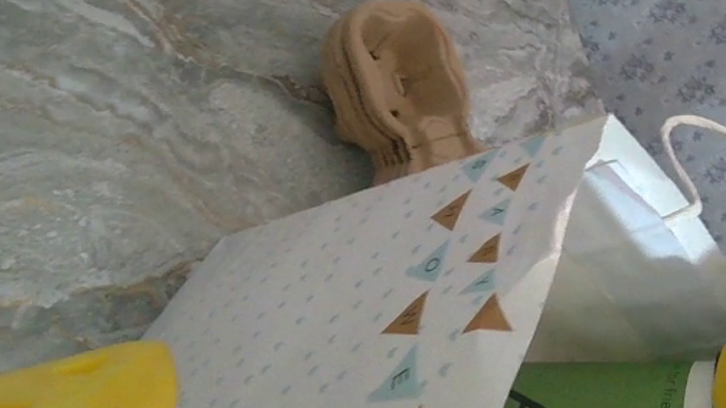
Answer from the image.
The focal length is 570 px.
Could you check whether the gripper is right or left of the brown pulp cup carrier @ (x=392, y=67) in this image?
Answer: right
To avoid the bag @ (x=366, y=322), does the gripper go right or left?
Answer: right
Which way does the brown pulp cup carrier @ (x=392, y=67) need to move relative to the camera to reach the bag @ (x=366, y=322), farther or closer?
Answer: closer
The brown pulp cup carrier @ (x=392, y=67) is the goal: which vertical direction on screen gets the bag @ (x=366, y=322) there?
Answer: up
